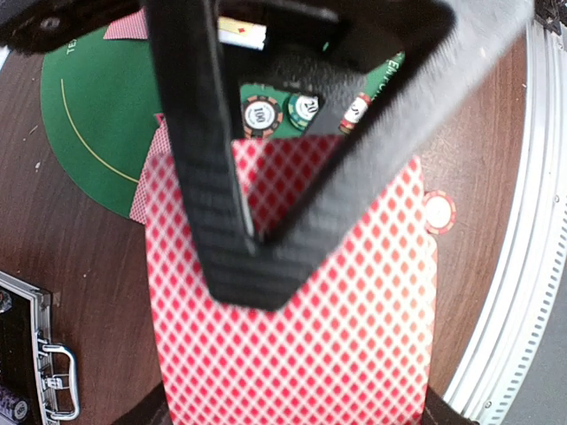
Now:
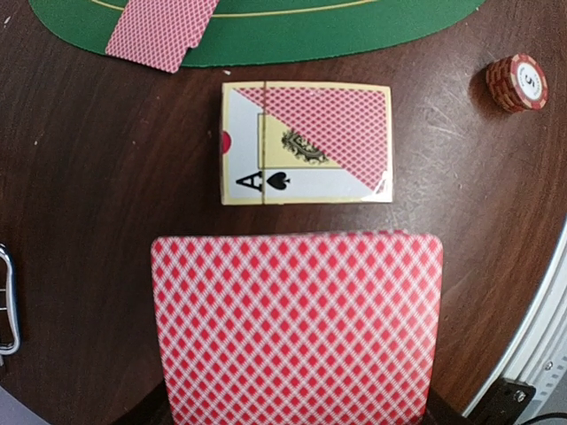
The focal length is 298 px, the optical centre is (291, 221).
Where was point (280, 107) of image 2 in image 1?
hidden
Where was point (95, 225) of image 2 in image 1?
[139, 335]
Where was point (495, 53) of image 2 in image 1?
hidden
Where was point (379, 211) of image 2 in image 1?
hidden
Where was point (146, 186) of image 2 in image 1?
hidden
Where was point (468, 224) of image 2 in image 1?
hidden
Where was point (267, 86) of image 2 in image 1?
hidden
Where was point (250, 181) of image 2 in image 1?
hidden
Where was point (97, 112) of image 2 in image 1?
[130, 260]
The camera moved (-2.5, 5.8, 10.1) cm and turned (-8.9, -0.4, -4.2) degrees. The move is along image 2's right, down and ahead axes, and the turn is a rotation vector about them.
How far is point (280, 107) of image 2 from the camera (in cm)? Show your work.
Same point in image 1: hidden, so can't triangulate
Depth by eye ~ 14.5 cm
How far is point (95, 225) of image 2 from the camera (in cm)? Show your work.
Same point in image 1: (139, 335)
Lens distortion: too large to triangulate
Depth by eye ~ 16.9 cm
